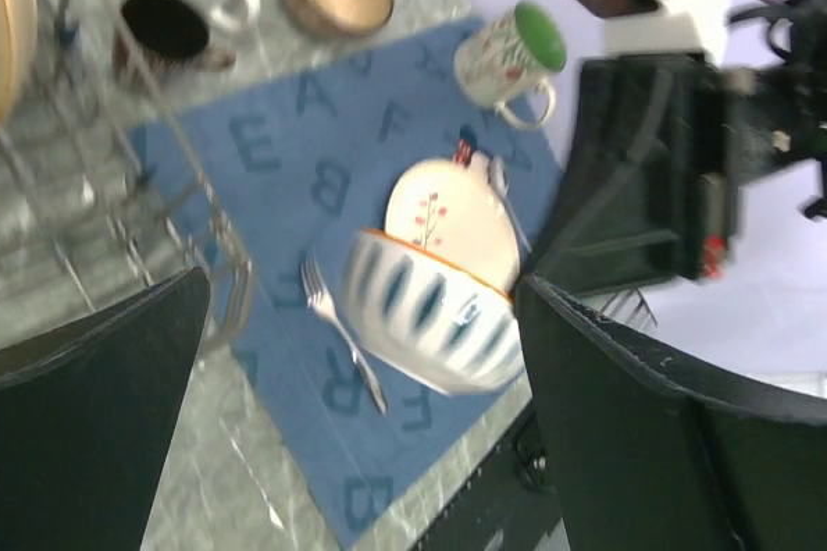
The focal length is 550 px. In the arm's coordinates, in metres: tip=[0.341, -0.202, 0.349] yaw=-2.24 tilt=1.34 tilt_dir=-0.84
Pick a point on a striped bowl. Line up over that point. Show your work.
Striped bowl: at (424, 315)
Spot straight below the gripper: (111, 383)
Offset right in the picture ≈ 0.073 m
Offset up in the picture ≈ 0.013 m
Picture right, in the arm's axes = (cos(yaw), sin(yaw)) = (cos(-2.24), sin(-2.24)) = (-0.620, -0.784)
Picture up, in the arm's axes = (-sin(yaw), cos(yaw)) = (0.784, -0.620)
Move = offset right × picture right + offset up × picture up = 0.073 × (-0.620, -0.784) + 0.013 × (0.784, -0.620) = (-0.035, -0.065) m
New position = tip + move = (0.341, -0.202) + (-0.035, -0.065) = (0.306, -0.267) m
Length of the move = √((-0.035)² + (-0.065)²) = 0.074 m
Already lined up (within 0.02 m)? 0.074 ≥ 0.02, so no
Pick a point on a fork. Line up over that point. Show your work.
Fork: at (321, 304)
Spot straight below the gripper: (111, 383)
Offset right in the picture ≈ 0.169 m
Offset up in the picture ≈ 0.086 m
Picture right, in the arm's axes = (cos(yaw), sin(yaw)) = (cos(-2.24), sin(-2.24)) = (-0.620, -0.784)
Picture up, in the arm's axes = (-sin(yaw), cos(yaw)) = (0.784, -0.620)
Move = offset right × picture right + offset up × picture up = 0.169 × (-0.620, -0.784) + 0.086 × (0.784, -0.620) = (-0.037, -0.186) m
New position = tip + move = (0.341, -0.202) + (-0.037, -0.186) = (0.304, -0.388) m
Length of the move = √((-0.037)² + (-0.186)²) = 0.190 m
Already lined up (within 0.02 m)? 0.190 ≥ 0.02, so no
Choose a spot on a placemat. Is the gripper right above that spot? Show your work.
Placemat: at (306, 150)
Spot straight below the gripper: (111, 383)
Offset right in the picture ≈ 0.138 m
Offset up in the picture ≈ 0.238 m
Picture right, in the arm's axes = (cos(yaw), sin(yaw)) = (cos(-2.24), sin(-2.24)) = (-0.620, -0.784)
Picture up, in the arm's axes = (-sin(yaw), cos(yaw)) = (0.784, -0.620)
Move = offset right × picture right + offset up × picture up = 0.138 × (-0.620, -0.784) + 0.238 × (0.784, -0.620) = (0.101, -0.256) m
New position = tip + move = (0.341, -0.202) + (0.101, -0.256) = (0.442, -0.458) m
Length of the move = √(0.101² + (-0.256)²) = 0.275 m
Lined up (within 0.02 m)? 0.275 ≥ 0.02, so no
